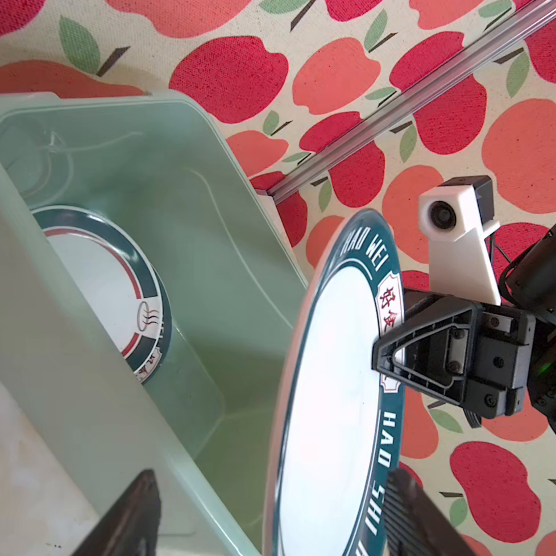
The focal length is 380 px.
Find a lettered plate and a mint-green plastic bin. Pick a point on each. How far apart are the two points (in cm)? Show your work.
Lettered plate: pixel (113, 274), depth ≈ 42.8 cm
Mint-green plastic bin: pixel (128, 158), depth ≈ 41.2 cm
Gap across the image ≈ 12.0 cm
Depth gap = 42.8 - 41.2 = 1.6 cm
Straight-line distance = √(gap across the image² + depth gap²) = √(12.0² + 1.6²) = 12.1 cm
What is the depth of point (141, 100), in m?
0.335
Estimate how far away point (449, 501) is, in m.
0.791
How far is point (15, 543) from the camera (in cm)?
30.9
